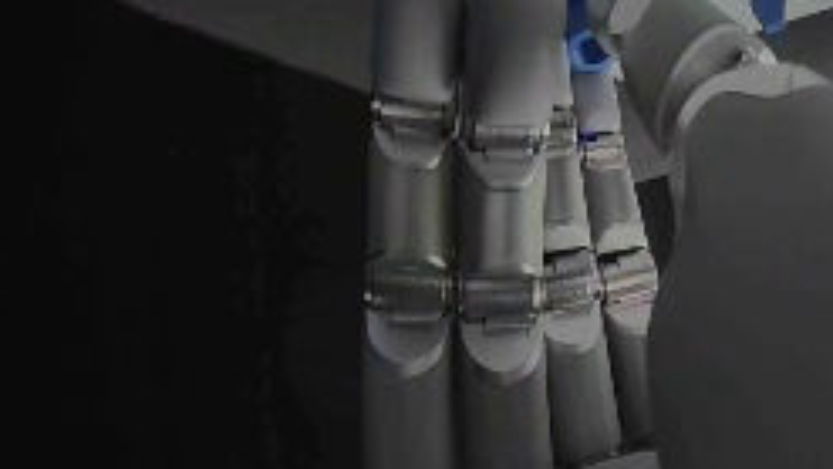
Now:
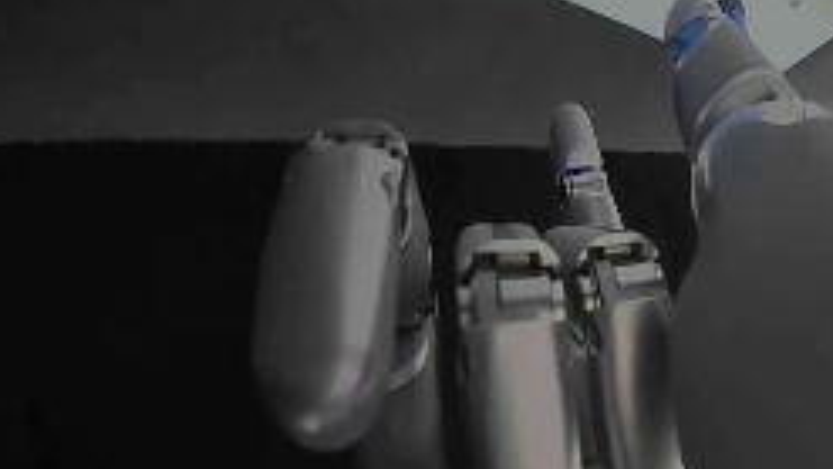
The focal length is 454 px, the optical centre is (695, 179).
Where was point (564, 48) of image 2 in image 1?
out of view
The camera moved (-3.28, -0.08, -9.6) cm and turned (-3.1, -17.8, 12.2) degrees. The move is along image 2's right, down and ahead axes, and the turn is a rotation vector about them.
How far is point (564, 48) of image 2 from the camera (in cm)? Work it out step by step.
Match in image 1: out of view, so can't triangulate
Estimated depth ≈ 24.1 cm
